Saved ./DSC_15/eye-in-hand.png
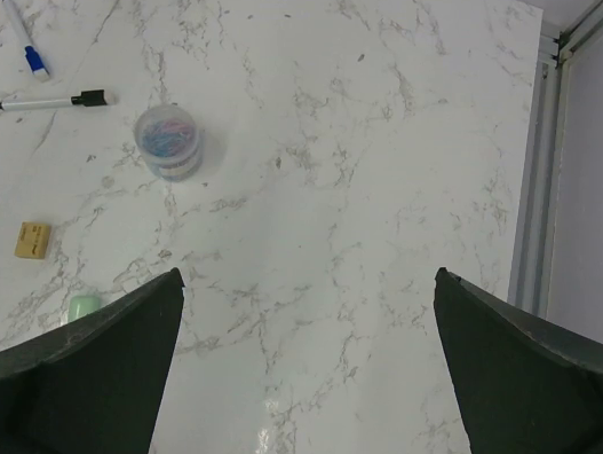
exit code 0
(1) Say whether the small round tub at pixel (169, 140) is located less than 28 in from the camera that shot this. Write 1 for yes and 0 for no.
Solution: 1
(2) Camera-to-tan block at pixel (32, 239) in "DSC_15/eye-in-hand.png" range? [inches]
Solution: Around 16.5 in.
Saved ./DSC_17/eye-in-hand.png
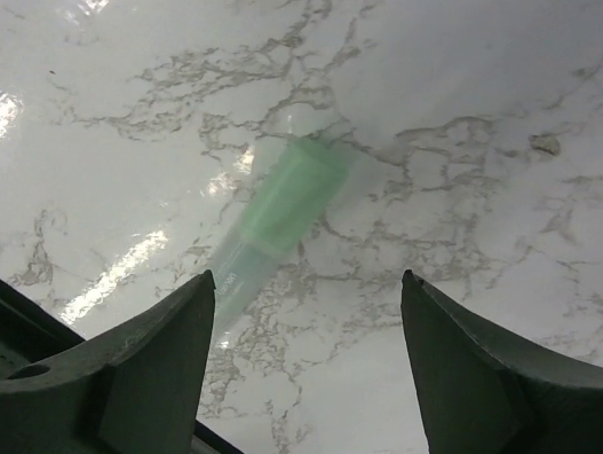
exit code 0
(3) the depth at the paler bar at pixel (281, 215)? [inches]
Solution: That's 6.4 in.
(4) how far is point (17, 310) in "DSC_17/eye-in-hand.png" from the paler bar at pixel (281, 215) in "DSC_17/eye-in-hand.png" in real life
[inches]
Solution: Roughly 6.3 in.
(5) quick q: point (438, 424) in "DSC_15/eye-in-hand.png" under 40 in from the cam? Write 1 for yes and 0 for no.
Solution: 1
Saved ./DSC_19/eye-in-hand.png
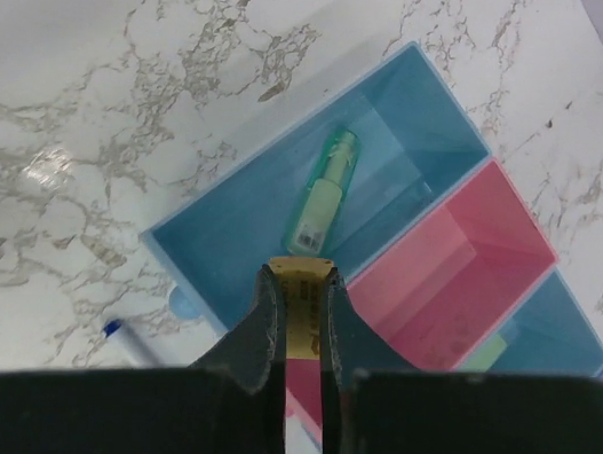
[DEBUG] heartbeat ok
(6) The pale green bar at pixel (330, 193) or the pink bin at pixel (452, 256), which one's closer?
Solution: The nearer one is the pale green bar.
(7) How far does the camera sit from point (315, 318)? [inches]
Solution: Close to 5.5 in.
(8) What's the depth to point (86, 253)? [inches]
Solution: Estimated at 9.7 in.
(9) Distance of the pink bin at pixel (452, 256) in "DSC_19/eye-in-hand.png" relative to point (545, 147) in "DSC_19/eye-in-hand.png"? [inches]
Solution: They're about 4.8 in apart.
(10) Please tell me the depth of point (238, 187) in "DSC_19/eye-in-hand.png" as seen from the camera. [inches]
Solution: I'd estimate 10.6 in.
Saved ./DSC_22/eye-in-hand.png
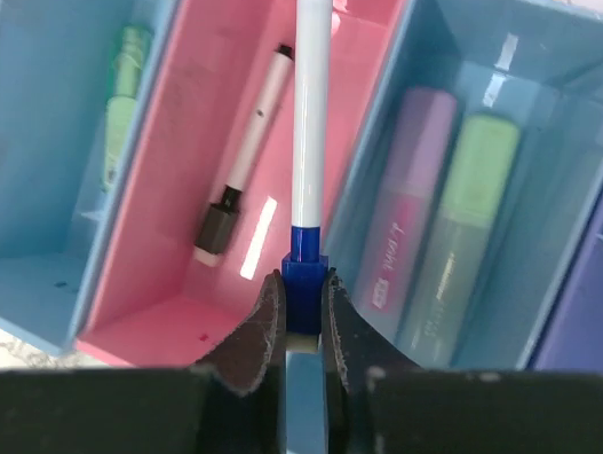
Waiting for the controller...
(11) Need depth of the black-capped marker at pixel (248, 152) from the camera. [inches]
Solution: Somewhere near 8.6 in.
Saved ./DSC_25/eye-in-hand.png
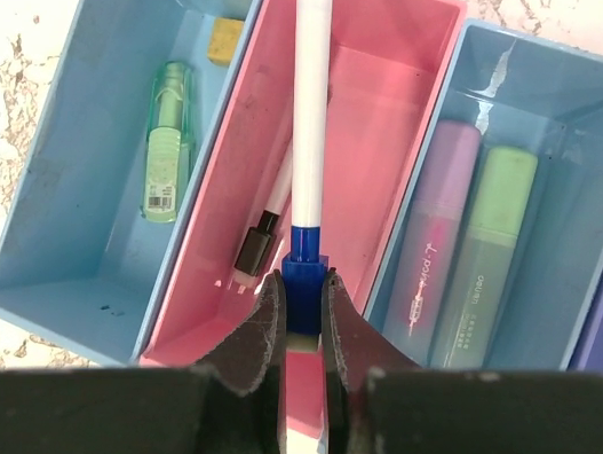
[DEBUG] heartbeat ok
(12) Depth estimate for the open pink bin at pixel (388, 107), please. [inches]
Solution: Roughly 9.0 in.
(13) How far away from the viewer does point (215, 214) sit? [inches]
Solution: Looks like 7.7 in.
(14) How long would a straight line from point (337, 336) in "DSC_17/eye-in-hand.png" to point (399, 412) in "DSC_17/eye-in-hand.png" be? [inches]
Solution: It comes to 2.6 in.
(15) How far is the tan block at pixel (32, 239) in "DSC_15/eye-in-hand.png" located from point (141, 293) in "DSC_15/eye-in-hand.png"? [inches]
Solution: It's about 14.2 in.
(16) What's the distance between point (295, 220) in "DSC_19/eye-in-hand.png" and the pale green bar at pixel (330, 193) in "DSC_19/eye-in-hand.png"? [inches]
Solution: It's about 1.1 in.
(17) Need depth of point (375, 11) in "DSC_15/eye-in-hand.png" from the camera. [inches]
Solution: I'd say 22.1 in.
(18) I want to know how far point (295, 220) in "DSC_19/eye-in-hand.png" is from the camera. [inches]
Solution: 10.5 in.
